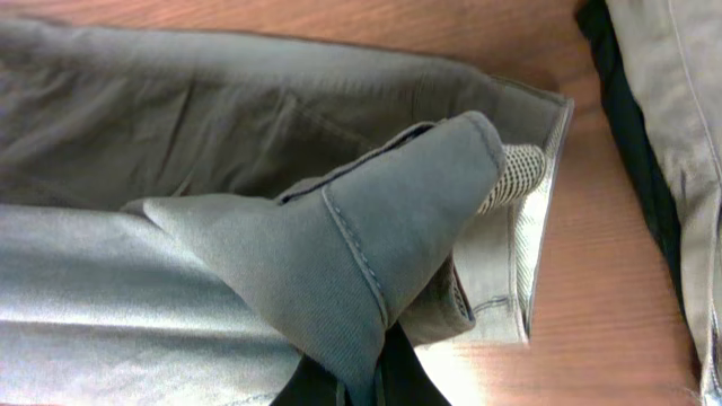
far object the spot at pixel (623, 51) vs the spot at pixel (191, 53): the spot at pixel (191, 53)
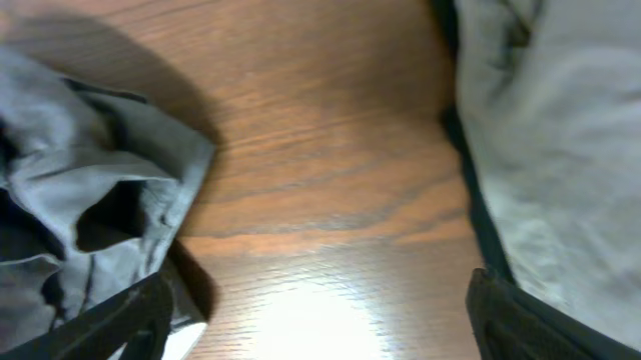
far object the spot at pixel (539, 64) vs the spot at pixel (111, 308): the spot at pixel (539, 64)
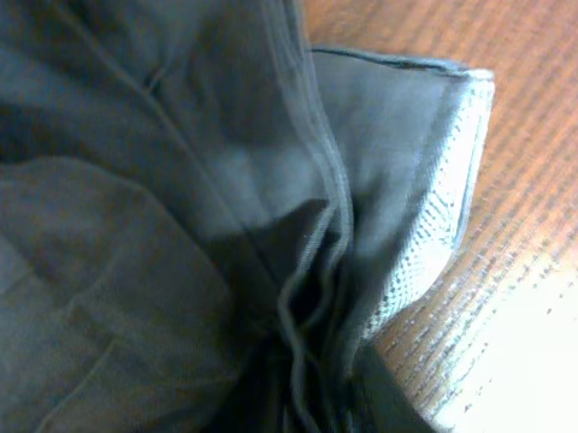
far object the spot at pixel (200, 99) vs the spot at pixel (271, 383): the spot at pixel (200, 99)
